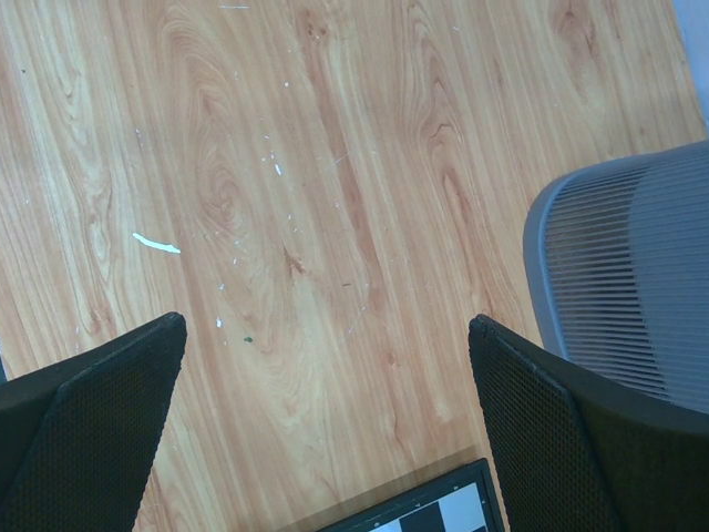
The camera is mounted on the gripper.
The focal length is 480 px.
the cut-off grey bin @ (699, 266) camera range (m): 0.314
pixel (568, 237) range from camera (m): 0.408
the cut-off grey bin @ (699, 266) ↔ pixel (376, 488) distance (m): 0.281
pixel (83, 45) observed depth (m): 0.330
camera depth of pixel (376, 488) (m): 0.379
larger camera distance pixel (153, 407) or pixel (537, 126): pixel (537, 126)
